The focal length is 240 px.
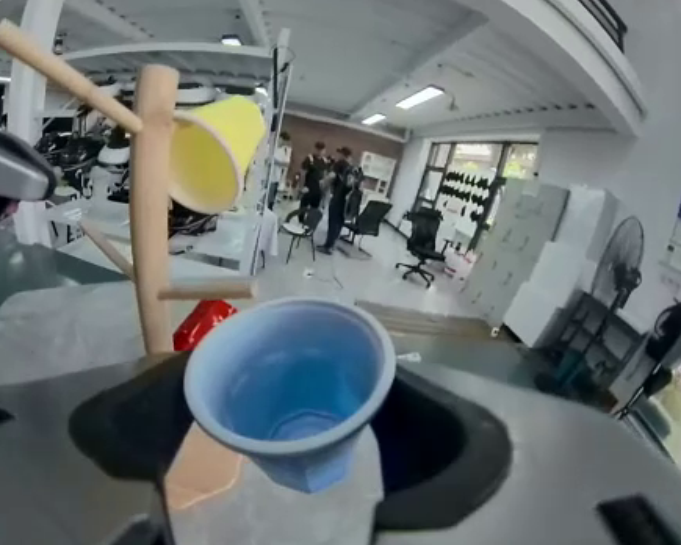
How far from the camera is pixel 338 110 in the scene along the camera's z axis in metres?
4.52

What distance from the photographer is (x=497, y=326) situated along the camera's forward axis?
8.762 feet

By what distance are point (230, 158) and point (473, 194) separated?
16.611ft

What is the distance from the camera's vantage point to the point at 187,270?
181.5 cm

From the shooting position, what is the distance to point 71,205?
1249 mm

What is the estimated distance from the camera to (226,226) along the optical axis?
1758 millimetres

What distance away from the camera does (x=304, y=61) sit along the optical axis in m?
2.74

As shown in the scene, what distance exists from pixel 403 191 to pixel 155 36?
18.942ft

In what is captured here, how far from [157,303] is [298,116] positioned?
223.12 inches

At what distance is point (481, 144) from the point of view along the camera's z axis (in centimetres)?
398.7

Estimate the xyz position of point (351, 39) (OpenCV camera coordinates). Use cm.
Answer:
(27.9, -268.1, 203.3)

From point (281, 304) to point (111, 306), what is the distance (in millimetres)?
462

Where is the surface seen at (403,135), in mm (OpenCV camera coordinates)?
(1579, -3125, 5015)

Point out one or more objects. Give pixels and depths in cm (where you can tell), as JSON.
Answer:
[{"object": "post", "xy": [152, 205], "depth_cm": 8.8}, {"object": "blue cup", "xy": [290, 386]}]

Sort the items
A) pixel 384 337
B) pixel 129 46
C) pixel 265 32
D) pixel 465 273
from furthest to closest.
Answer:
1. pixel 465 273
2. pixel 265 32
3. pixel 129 46
4. pixel 384 337

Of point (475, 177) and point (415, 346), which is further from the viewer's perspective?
point (475, 177)

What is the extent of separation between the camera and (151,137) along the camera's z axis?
73 millimetres

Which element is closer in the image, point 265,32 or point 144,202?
point 144,202
